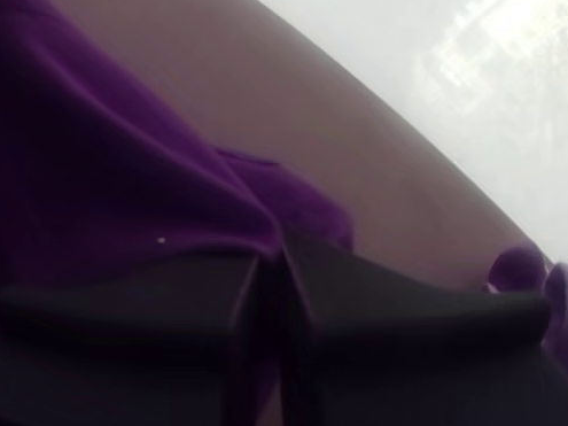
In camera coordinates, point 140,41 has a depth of 17.3 cm.
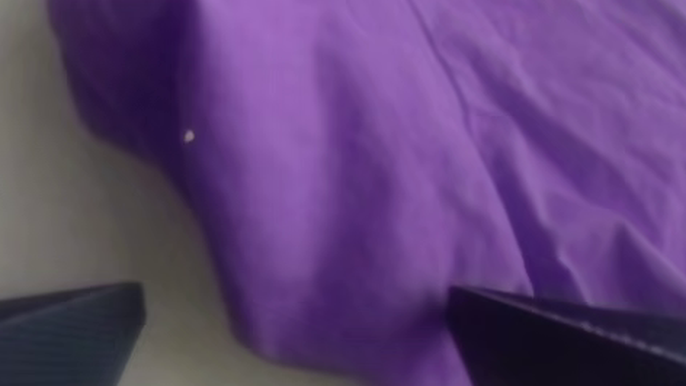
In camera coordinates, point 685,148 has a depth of 17.4 cm.
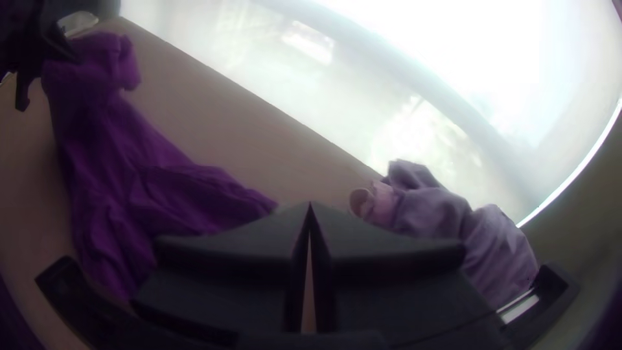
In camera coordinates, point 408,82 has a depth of 43.3 cm.
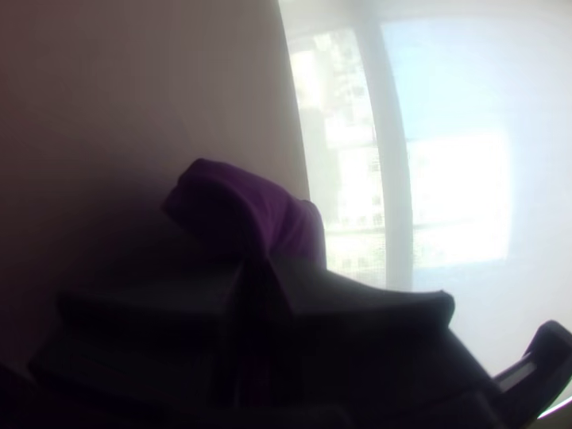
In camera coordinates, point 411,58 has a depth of 41.9 cm.
